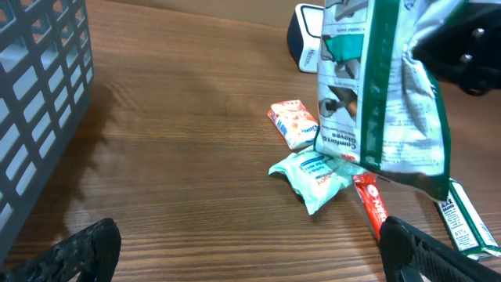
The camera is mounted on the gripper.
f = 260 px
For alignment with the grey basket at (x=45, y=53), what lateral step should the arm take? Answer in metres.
From here, 0.168 m left.

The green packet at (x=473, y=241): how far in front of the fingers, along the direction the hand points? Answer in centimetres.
About 13.9 cm, forward only.

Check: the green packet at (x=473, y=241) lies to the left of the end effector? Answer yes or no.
no

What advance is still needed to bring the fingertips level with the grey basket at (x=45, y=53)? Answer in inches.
5.7 in from the fingertips.

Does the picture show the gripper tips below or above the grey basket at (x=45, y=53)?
In the picture, the gripper tips are below the grey basket at (x=45, y=53).

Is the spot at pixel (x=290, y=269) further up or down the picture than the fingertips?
The spot at pixel (x=290, y=269) is further down in the picture.

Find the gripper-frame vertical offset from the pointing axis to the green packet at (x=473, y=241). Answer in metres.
Shift 0.158 m down.

